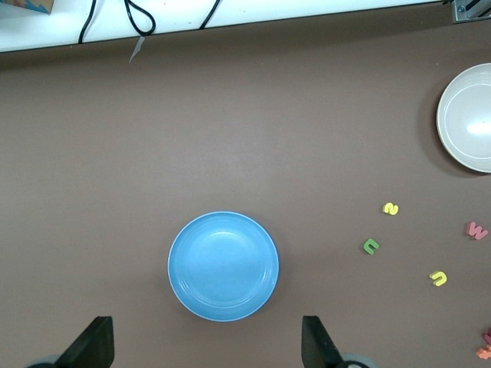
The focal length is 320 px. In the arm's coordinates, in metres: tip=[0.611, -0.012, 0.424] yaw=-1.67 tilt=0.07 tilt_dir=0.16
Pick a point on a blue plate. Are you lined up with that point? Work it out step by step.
Blue plate: pixel (223, 265)
Going straight down, the gripper lands at: (227, 231)
Gap right in the image ≈ -0.010 m
Gap up in the image ≈ -0.062 m
Image right, in the arm's axes = (cos(yaw), sin(yaw)) = (cos(-1.67), sin(-1.67)) = (-0.099, -0.995)
Image up, in the arm's axes = (-sin(yaw), cos(yaw)) = (0.995, -0.099)
Move = gap right × image right + gap up × image up = -0.010 × (-0.099, -0.995) + (-0.062) × (0.995, -0.099) = (-0.061, 0.016) m
Goal = tip + move = (0.611, -0.012) + (-0.061, 0.016) = (0.550, 0.004) m
Distance to move = √((-0.061)² + 0.016²) = 0.063 m
Lined up (within 0.02 m)? 0.063 ≥ 0.02, so no
